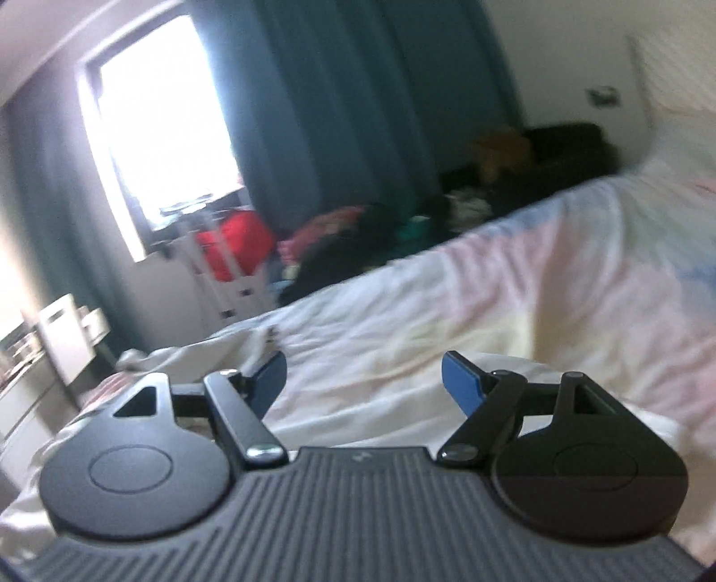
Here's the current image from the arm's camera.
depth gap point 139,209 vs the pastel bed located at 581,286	1.252m.
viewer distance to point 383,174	1.578m.
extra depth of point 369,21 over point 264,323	0.620m.
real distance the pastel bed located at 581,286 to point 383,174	1.316m.
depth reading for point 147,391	0.071m.
